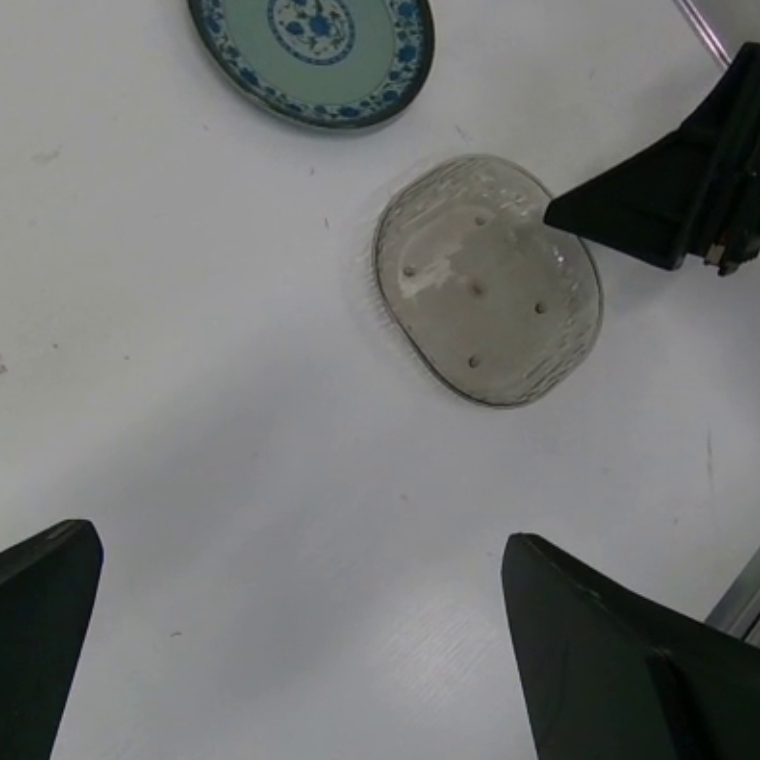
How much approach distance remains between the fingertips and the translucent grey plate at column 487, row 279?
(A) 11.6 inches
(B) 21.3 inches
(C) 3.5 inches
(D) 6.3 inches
A
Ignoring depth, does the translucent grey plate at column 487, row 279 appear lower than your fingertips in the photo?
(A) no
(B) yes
A
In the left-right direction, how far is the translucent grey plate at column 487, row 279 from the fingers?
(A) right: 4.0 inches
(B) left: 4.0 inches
A
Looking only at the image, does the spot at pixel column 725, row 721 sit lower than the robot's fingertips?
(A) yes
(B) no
A
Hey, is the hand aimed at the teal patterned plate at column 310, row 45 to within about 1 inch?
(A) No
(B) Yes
A
